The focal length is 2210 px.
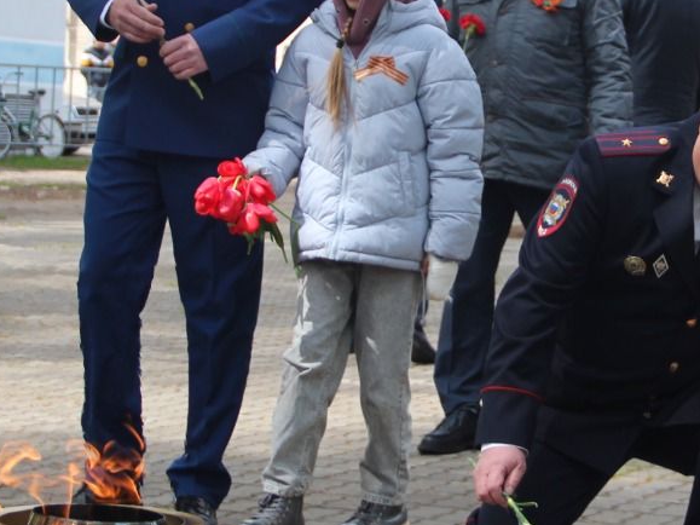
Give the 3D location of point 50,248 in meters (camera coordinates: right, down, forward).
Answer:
(-2.39, -0.12, 18.03)

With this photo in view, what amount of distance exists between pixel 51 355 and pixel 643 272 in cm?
704

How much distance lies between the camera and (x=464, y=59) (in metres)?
6.86

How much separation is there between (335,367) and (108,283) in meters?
0.75

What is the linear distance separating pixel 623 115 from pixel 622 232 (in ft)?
12.2

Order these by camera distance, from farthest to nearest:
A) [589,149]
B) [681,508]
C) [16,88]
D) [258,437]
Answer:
[16,88]
[258,437]
[681,508]
[589,149]

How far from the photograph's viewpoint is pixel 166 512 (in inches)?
181

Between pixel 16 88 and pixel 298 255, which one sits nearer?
pixel 298 255

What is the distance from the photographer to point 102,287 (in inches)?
256

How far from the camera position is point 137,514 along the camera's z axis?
4.68 m

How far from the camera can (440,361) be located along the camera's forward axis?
9004 millimetres

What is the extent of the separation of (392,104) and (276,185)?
556 mm

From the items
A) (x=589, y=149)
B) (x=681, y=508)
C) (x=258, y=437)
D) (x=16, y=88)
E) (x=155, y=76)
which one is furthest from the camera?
(x=16, y=88)

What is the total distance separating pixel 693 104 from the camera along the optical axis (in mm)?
10445

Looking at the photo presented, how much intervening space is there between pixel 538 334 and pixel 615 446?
0.41 m

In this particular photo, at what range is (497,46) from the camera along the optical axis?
8.77 m

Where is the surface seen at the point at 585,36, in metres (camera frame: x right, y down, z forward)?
(0.93, -0.89, 8.70)

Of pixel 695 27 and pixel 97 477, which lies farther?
pixel 695 27

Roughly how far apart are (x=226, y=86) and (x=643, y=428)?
1929mm

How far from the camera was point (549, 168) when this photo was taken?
8614mm

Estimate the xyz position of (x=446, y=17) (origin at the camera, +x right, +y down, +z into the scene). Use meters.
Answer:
(0.40, -1.01, 9.12)

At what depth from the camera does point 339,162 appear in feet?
22.1

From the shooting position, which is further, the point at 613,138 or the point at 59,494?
the point at 59,494
